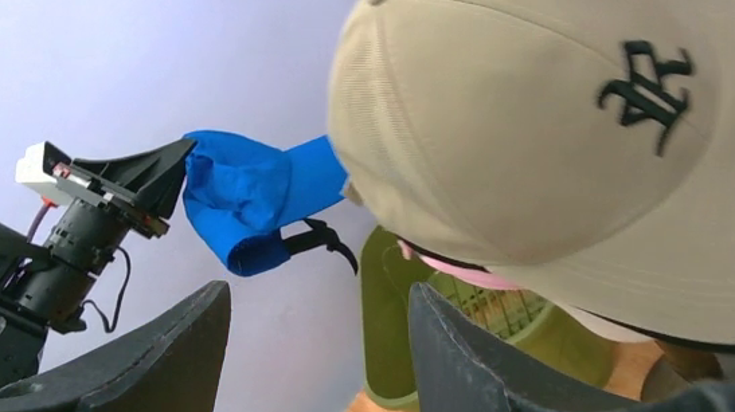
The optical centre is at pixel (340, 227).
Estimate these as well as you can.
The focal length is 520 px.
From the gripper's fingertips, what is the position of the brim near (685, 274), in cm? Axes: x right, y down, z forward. (15.7, 0.1, 7.7)
